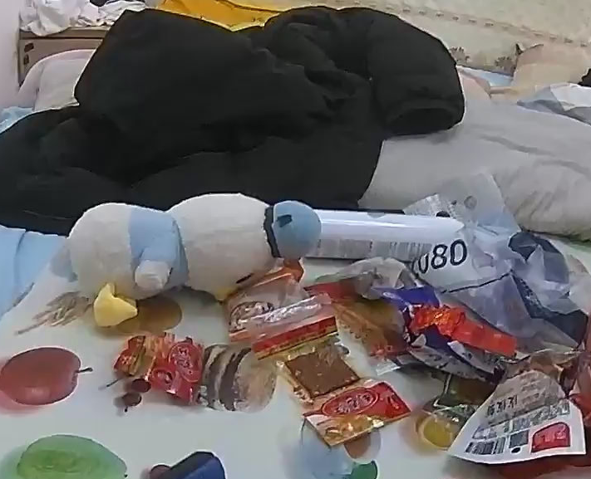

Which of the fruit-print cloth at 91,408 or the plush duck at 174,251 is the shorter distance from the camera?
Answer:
the fruit-print cloth
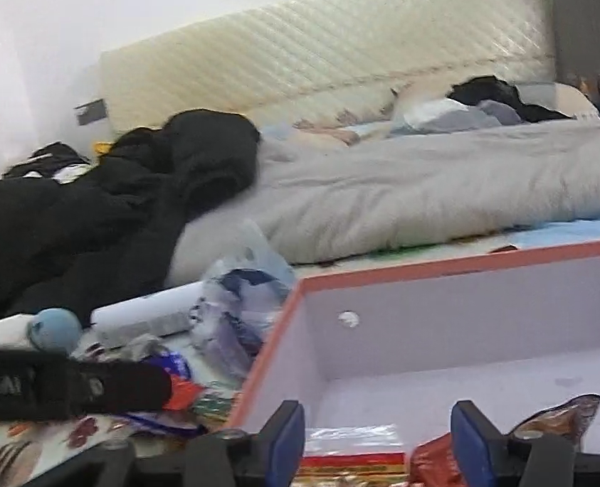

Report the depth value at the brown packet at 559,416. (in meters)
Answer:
around 0.308 m
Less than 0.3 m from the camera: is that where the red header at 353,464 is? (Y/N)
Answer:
N
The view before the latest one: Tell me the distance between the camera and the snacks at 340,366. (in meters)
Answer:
around 0.594 m
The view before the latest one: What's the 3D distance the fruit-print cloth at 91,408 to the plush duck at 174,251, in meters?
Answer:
around 0.179 m
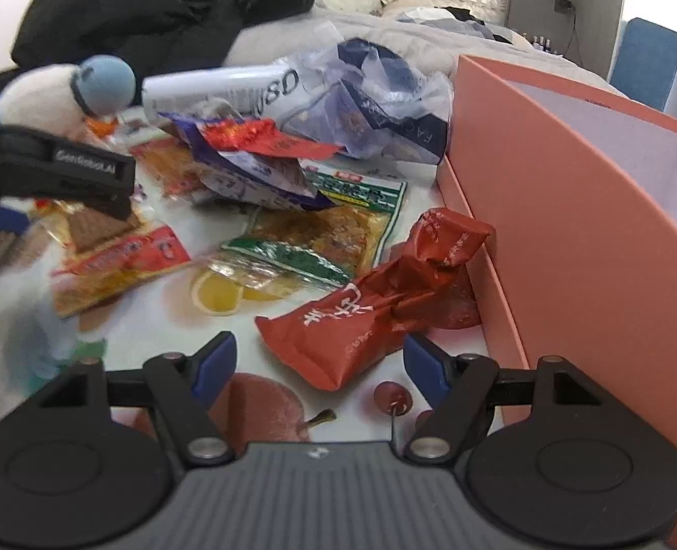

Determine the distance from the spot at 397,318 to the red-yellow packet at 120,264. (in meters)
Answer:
around 0.174 m
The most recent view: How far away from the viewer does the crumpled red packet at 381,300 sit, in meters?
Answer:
around 0.190 m
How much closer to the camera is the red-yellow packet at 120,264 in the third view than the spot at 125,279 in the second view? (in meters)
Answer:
0.579 m
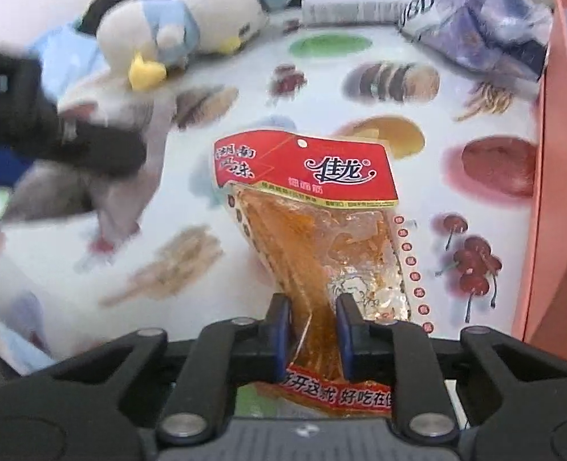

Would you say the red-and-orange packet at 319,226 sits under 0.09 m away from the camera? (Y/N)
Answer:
N
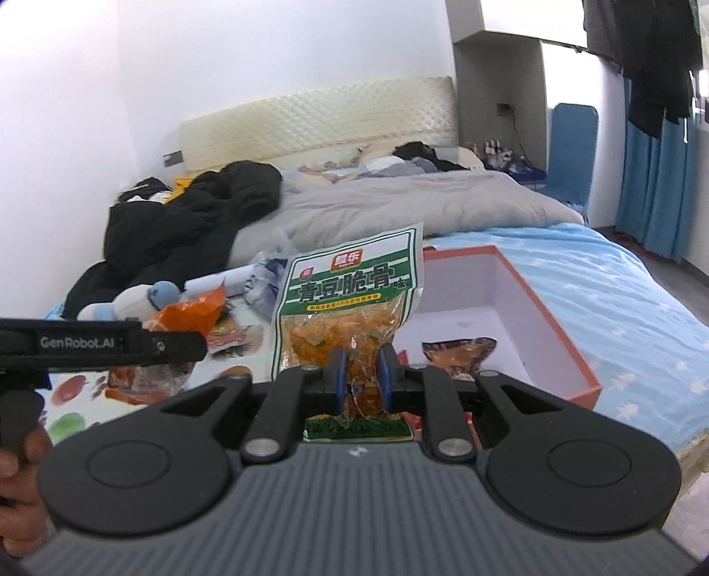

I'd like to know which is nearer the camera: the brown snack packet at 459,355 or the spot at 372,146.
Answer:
the brown snack packet at 459,355
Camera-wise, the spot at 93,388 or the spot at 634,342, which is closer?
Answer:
the spot at 634,342
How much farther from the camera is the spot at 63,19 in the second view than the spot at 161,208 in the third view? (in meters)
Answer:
1.807 m
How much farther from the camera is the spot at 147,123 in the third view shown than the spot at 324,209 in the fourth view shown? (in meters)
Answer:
0.238 m
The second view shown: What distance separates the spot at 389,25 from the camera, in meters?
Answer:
around 1.860 m
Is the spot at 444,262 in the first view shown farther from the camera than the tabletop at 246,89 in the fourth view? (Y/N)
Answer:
Y
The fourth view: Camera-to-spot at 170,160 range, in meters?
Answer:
around 0.382 m
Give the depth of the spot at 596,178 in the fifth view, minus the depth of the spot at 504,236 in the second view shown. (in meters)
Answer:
0.930 m
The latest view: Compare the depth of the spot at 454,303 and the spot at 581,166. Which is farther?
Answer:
the spot at 581,166
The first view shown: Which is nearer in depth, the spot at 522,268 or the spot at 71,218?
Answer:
the spot at 522,268
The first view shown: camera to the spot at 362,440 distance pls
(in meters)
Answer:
around 0.510 m
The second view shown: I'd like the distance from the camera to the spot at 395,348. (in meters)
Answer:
around 0.494 m
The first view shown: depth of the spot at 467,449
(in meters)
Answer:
around 0.489 m
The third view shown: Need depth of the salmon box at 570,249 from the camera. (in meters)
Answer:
around 0.119 m
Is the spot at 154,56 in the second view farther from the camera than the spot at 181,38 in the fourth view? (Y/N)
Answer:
Y
